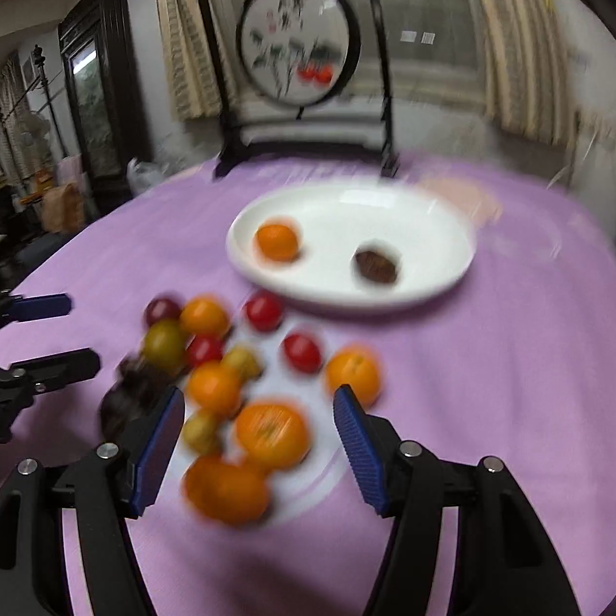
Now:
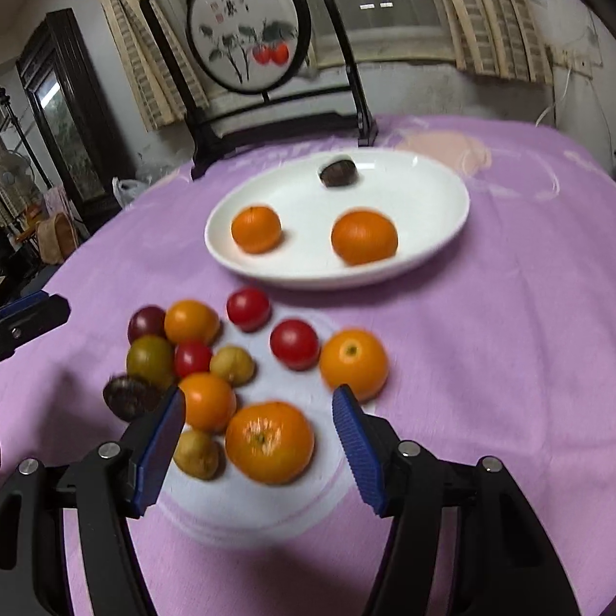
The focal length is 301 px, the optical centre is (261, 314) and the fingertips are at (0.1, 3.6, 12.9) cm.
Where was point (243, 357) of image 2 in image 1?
[253, 357]
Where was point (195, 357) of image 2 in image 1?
[207, 351]
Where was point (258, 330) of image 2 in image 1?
[269, 335]
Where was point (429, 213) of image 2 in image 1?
[437, 255]
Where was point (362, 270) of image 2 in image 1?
[370, 295]
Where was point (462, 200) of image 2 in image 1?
[468, 248]
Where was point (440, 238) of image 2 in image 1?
[443, 280]
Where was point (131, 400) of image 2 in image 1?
[142, 384]
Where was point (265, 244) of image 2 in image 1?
[285, 256]
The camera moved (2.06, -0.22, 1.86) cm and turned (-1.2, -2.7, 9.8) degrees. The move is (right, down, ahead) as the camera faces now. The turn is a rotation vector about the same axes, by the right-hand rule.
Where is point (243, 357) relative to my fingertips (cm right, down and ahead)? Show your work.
Match in image 1: (253, 357)
Lens distortion: small
Without the rotation = (253, 357) rotated by (1.2, 2.7, -9.8) degrees = (274, 350)
Disparity in x = 274 - 243 = 31 px
Pixels from centre = 274 - 261 = 13 px
Depth = (focal length · move right - pixels from centre · move ahead) / disparity = (301 · 2.06 - 13 · 1.86) / 31 = (620.06 - 24.18) / 31 = 595.88 / 31 = 19.2 cm
Right of the camera = (x - centre x) · depth / focal length = (243 - 261) · 19.2 / 301 = -1.1 cm
Down from the camera = (y - centre y) · depth / focal length = (357 - 314) · 19.2 / 301 = 2.7 cm
From the fingertips = (right, down, depth) - fingertips = (-1.1, 2.7, 19.2) - (0.1, 3.6, 12.9) = (-1.2, -0.9, 6.3) cm
Between the fingers? no
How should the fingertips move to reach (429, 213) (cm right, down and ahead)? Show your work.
Match in image 1: (437, 255)
Lens distortion: too large to triangulate
Estimated depth ≈ 23.5 cm
Right of the camera ≈ 15.5 cm
Down from the camera ≈ -9.4 cm
From the fingertips = (right, down, depth) - fingertips = (15.5, -9.4, 23.5) - (0.1, 3.6, 12.9) = (15.4, -13.0, 10.6) cm
Between the fingers? no
